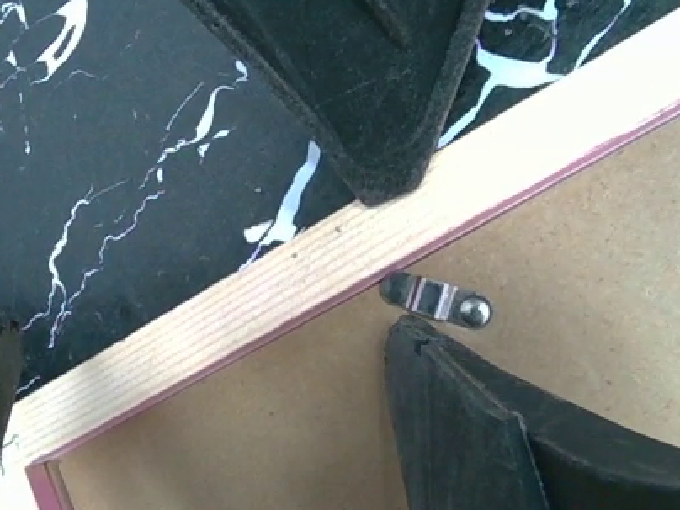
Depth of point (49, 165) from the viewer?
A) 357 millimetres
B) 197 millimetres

B)

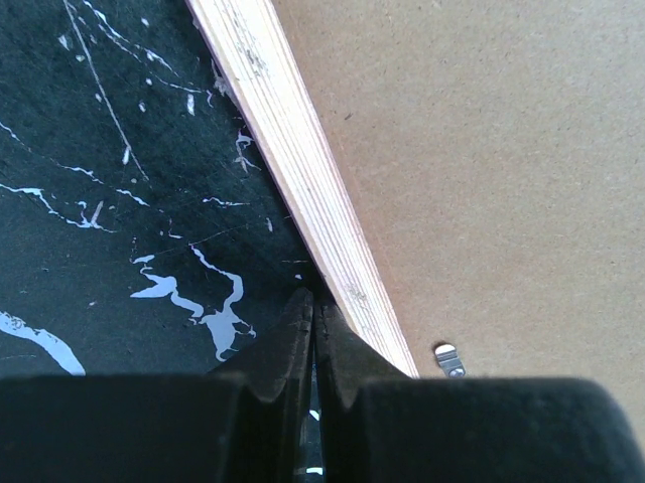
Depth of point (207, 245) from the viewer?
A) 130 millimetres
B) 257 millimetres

A)

